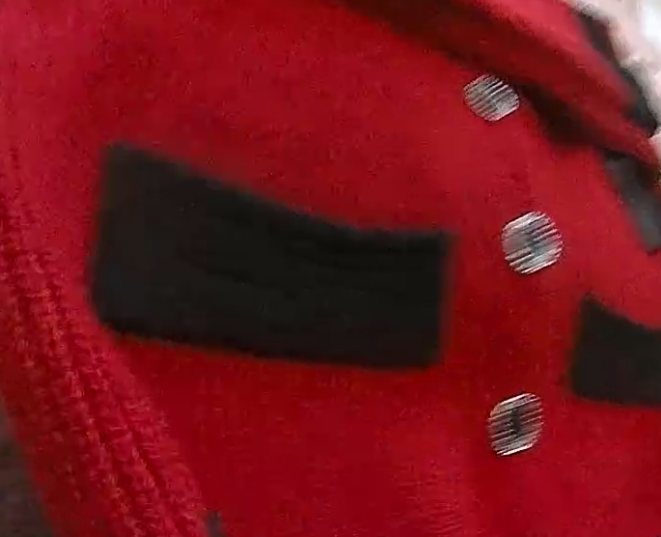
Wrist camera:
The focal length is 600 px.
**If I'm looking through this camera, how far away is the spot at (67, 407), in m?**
0.087 m.

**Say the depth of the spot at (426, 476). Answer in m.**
0.178 m.

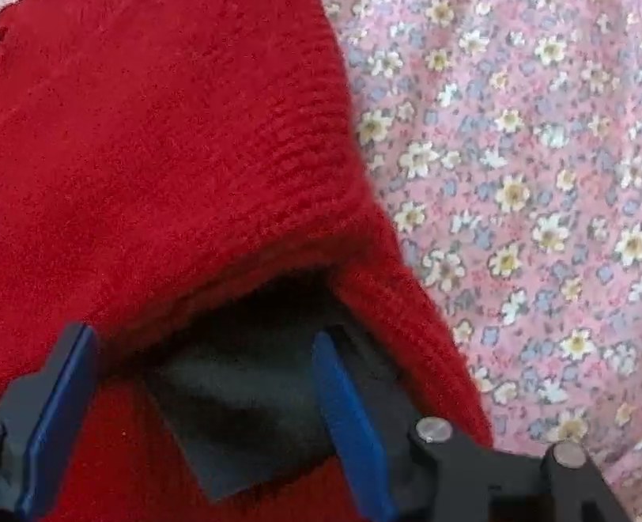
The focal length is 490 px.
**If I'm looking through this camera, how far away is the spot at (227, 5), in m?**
0.134 m.

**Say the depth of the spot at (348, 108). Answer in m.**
0.124 m.

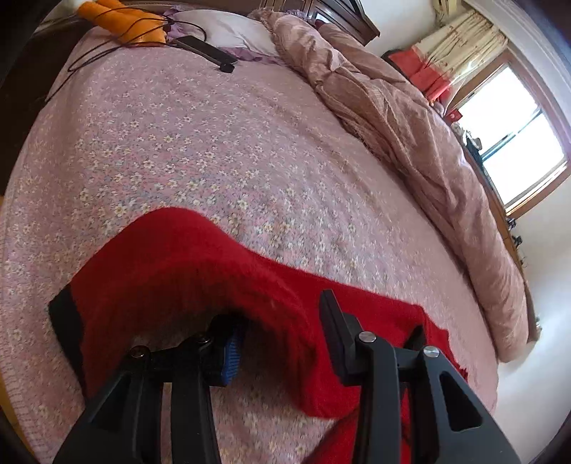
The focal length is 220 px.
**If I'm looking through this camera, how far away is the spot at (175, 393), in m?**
0.046 m.

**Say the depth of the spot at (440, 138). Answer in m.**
0.441 m.

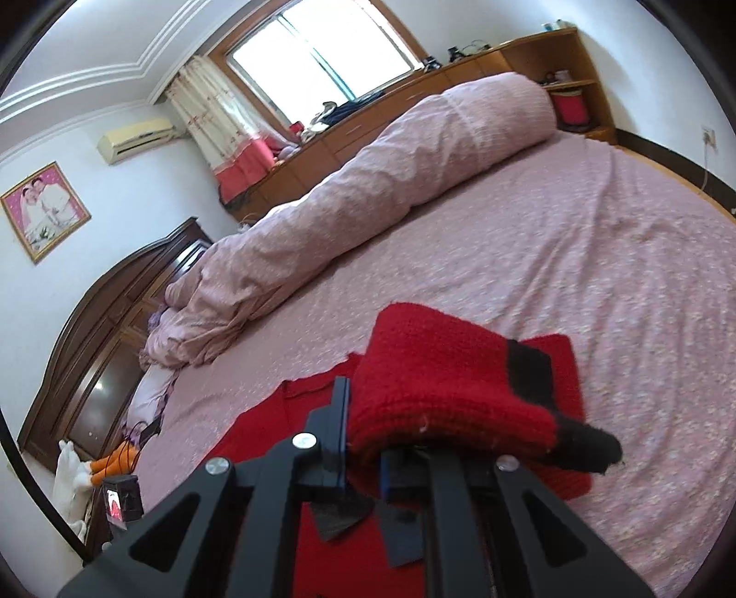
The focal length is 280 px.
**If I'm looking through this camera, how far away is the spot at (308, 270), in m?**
0.666 m.

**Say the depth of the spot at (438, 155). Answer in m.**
0.512 m.

